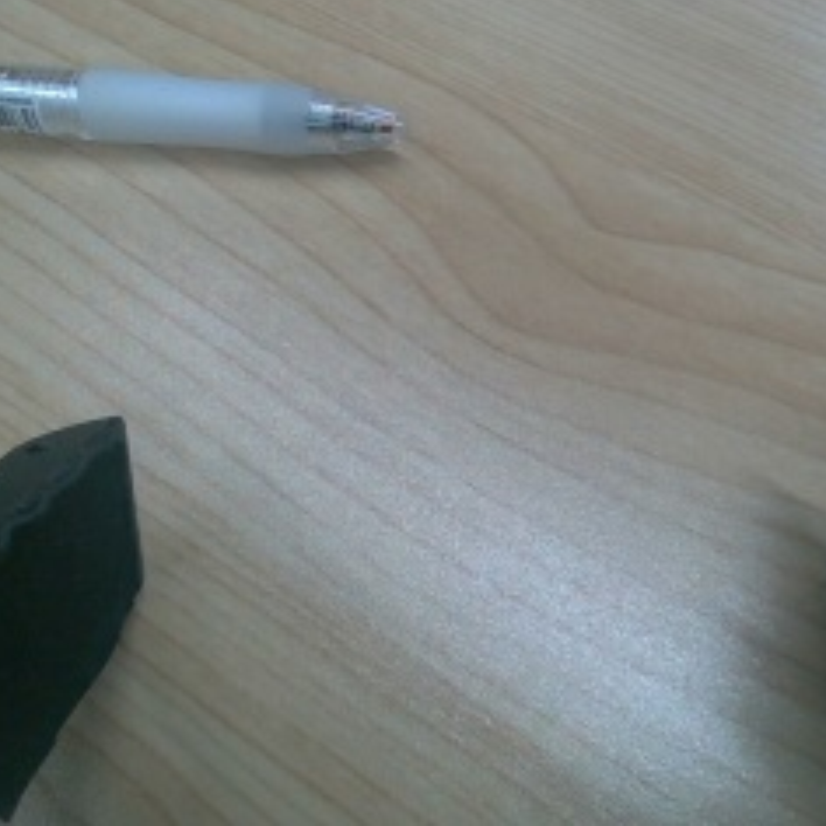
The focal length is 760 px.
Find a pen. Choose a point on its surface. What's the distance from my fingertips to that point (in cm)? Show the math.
Where the fingertips would meet: at (478, 464), depth ≈ 11.2 cm
Pen: at (96, 103), depth ≈ 12.5 cm
Forward = object depth − fingertip depth = 12.5 − 11.2 = 1.3 cm
Right of the fingertips ≈ -6.2 cm
Down from the fingertips ≈ -5.9 cm
Total distance = √(forward² + right² + down²) = √(1.3² + (-6.2)² + (-5.9)²) = 8.7 cm
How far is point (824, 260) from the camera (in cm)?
12.1
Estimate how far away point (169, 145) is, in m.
0.133
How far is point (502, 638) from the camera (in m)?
0.095
